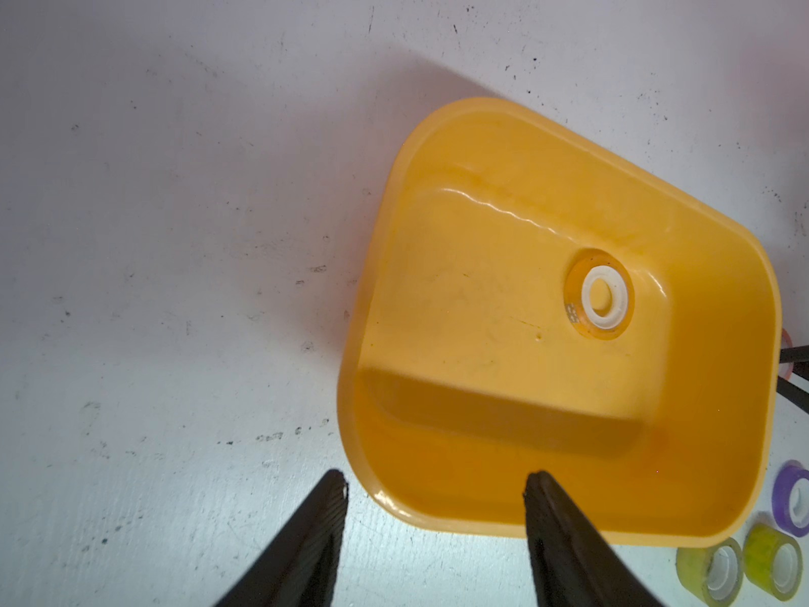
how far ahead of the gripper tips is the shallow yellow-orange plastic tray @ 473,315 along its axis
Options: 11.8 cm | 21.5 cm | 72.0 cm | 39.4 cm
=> 11.8 cm
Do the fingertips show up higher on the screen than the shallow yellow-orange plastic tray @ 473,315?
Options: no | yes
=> no
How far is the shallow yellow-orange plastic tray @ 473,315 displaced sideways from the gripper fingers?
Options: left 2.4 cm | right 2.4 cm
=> right 2.4 cm
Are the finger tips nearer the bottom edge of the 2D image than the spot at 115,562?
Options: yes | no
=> no
